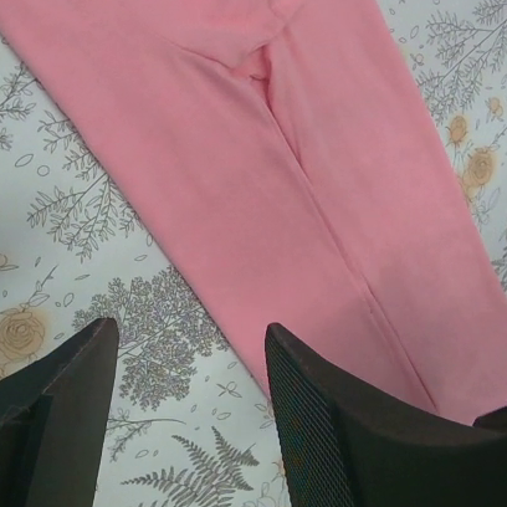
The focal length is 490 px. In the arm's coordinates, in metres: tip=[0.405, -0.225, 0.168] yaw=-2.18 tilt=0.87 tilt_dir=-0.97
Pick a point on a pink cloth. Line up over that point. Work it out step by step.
Pink cloth: at (246, 102)
Going straight down, the gripper lands at: (93, 282)
Error right in the picture ~ 0.097 m
Error up in the picture ~ 0.112 m
Picture right, in the arm's axes = (cos(yaw), sin(yaw)) = (cos(-2.18), sin(-2.18)) = (-0.572, -0.820)
Picture up, in the arm's axes = (-sin(yaw), cos(yaw)) = (0.820, -0.572)
Move = error right * picture right + error up * picture up = 0.097 * (-0.572, -0.820) + 0.112 * (0.820, -0.572) = (0.036, -0.144) m
Target = tip + move = (0.405, -0.225) + (0.036, -0.144) = (0.441, -0.369) m
Distance to move = sqrt(0.036**2 + (-0.144)**2) = 0.148 m
Lined up already (within 0.02 m)? 0.148 >= 0.02, so no
